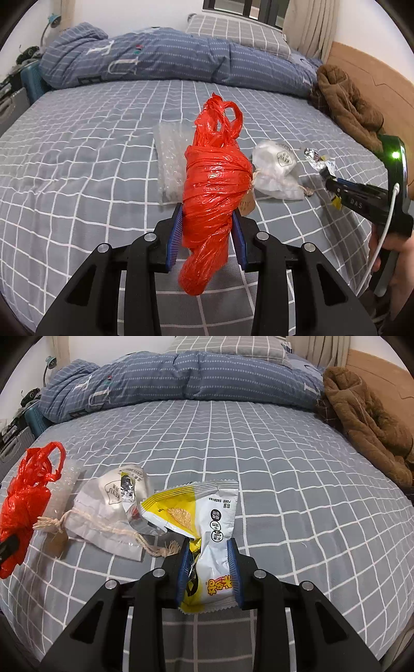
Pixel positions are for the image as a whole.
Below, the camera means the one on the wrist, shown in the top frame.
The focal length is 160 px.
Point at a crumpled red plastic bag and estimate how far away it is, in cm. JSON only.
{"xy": [215, 181], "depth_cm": 10.4}
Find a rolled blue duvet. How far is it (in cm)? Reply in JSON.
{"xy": [168, 62], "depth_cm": 53.0}
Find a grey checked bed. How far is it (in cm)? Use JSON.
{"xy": [77, 155], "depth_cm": 21.4}
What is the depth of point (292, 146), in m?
0.328
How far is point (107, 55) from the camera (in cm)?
46.7
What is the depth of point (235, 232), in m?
0.091
